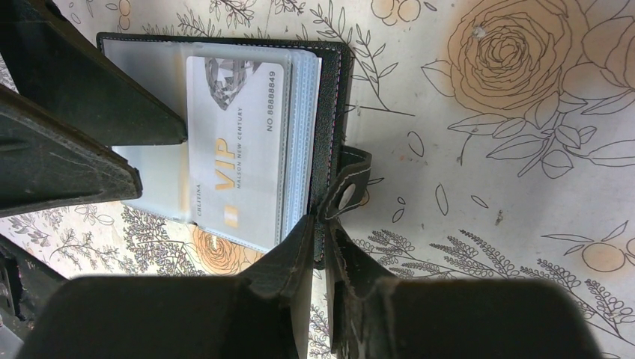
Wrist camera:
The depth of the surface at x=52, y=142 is 0.107 m.
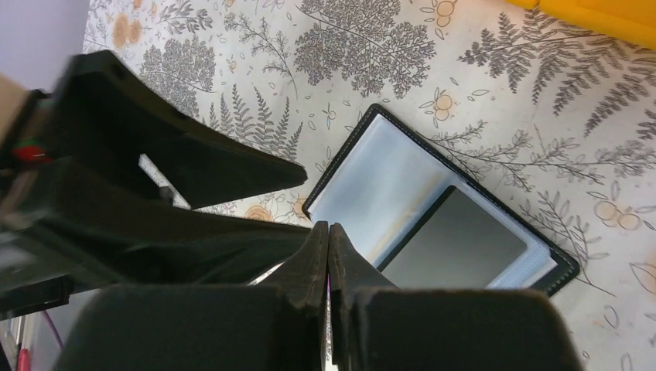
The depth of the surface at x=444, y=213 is 0.204 m.
